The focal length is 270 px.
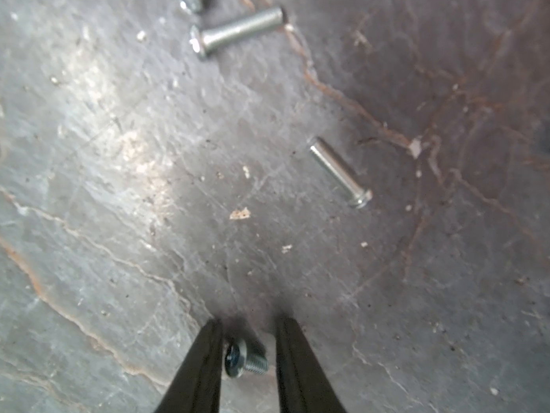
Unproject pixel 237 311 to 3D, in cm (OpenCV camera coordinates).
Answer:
(-1.4, 3.5, 9.6)

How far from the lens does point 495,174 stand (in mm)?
88

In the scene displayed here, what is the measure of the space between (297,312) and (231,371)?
32 mm

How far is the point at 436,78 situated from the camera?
0.246 feet

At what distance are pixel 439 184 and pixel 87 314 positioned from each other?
0.125 m

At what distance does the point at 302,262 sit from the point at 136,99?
0.068 m

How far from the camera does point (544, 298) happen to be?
0.357 feet

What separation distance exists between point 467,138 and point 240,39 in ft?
0.230

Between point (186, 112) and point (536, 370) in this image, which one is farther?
point (536, 370)

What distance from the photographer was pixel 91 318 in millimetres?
90

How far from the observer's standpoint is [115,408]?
0.107m

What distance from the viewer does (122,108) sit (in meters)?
0.067

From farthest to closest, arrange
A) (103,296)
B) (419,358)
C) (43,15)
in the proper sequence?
(419,358) > (103,296) > (43,15)

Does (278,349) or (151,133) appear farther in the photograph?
(278,349)

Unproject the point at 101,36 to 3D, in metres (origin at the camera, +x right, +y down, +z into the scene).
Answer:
(-0.044, -0.040, 0.061)

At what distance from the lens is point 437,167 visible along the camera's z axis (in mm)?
85

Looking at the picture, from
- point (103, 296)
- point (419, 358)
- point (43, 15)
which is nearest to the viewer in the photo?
point (43, 15)

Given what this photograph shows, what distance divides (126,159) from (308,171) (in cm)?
5.3

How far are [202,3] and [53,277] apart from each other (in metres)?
0.091

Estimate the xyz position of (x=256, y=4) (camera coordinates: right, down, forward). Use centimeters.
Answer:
(-0.5, -4.7, 6.3)

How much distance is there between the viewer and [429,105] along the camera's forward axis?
0.254 ft

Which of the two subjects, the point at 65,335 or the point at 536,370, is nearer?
the point at 65,335

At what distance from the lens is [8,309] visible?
8.5 centimetres
